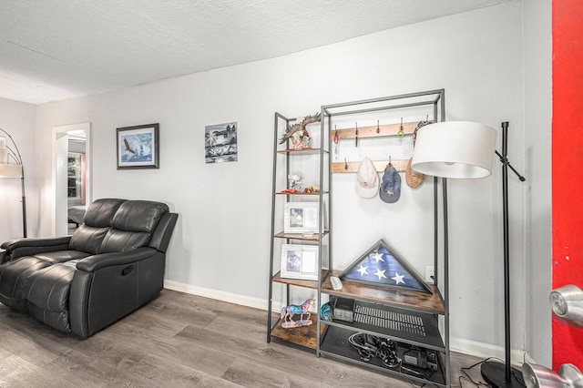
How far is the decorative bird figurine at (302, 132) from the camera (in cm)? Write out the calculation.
Opposite edges: (318, 112), (300, 148)
Physical span ≈ 32.6 cm
Apparent span = √((318 - 300)² + (148 - 112)²) = 40 px
Focal length ≈ 240 px
Distance from the camera = focal length · physical span / apparent span = 240 · 32.6 / 40 = 195.6 cm
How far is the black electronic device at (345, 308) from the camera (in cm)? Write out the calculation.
Opposite edges: (344, 297), (344, 321)
Physical span ≈ 16.6 cm
Apparent span = 321 - 297 = 24 px
Distance from the camera = focal length · physical span / apparent span = 240 · 16.6 / 24 = 166.0 cm
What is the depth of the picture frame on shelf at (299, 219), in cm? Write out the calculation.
Opposite edges: (283, 217), (319, 217)
Physical span ≈ 28.5 cm
Apparent span = 319 - 283 = 36 px
Distance from the camera = focal length · physical span / apparent span = 240 · 28.5 / 36 = 190.0 cm
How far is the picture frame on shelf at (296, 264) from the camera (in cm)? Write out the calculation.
Opposite edges: (280, 262), (317, 262)
Physical span ≈ 29.0 cm
Apparent span = 317 - 280 = 37 px
Distance from the camera = focal length · physical span / apparent span = 240 · 29.0 / 37 = 188.1 cm
